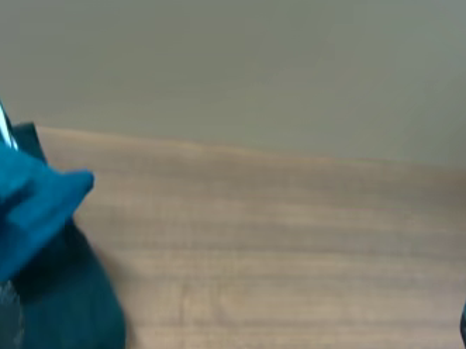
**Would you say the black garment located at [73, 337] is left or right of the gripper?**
left

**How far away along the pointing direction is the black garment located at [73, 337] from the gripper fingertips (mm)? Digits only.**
163

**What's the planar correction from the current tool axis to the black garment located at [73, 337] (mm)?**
125 left and 201 down

